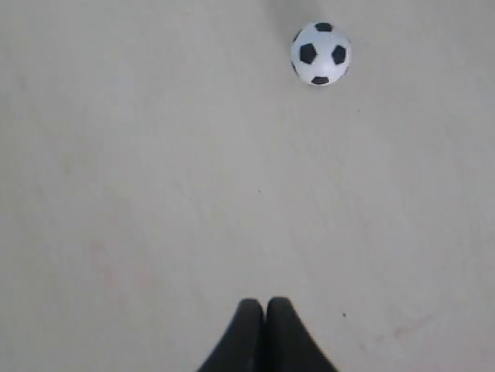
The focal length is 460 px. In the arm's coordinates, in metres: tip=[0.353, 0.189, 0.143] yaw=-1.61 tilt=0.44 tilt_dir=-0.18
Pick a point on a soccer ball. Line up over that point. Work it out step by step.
Soccer ball: pixel (321, 49)
Where the gripper would land: (244, 283)
Gap right in the image ≈ 0.037 m
Gap up in the image ≈ 0.130 m
Image right, in the arm's axes = (cos(yaw), sin(yaw)) = (cos(-1.61), sin(-1.61)) = (-0.039, -0.999)
Image up, in the arm's axes = (-sin(yaw), cos(yaw)) = (0.999, -0.039)
Move = gap right × image right + gap up × image up = 0.037 × (-0.039, -0.999) + 0.130 × (0.999, -0.039) = (0.128, -0.042) m
Target = tip + move = (0.353, 0.189) + (0.128, -0.042) = (0.481, 0.147) m
Distance to move = √(0.128² + (-0.042)²) = 0.135 m
Lined up to begin with (within 0.02 m)? 0.135 ≥ 0.02, so no
